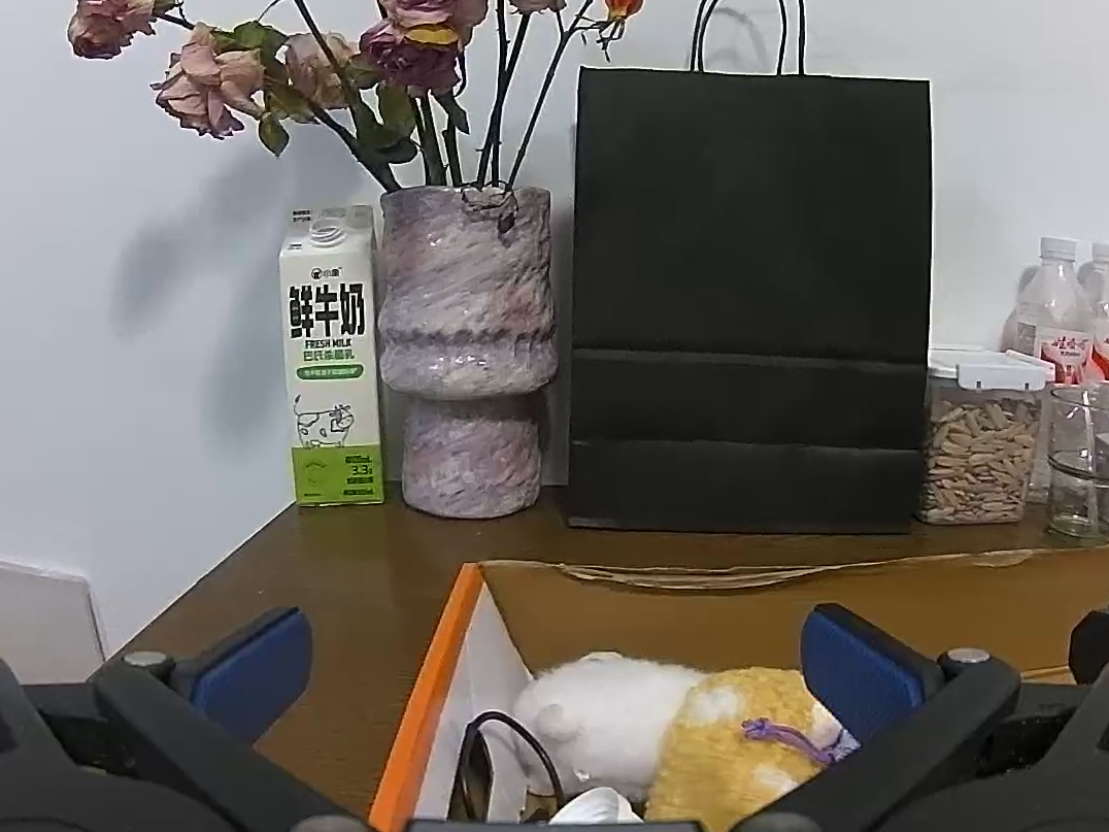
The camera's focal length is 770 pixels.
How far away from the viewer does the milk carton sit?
54.7 cm
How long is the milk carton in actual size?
22.9 cm
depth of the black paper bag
51.1 cm
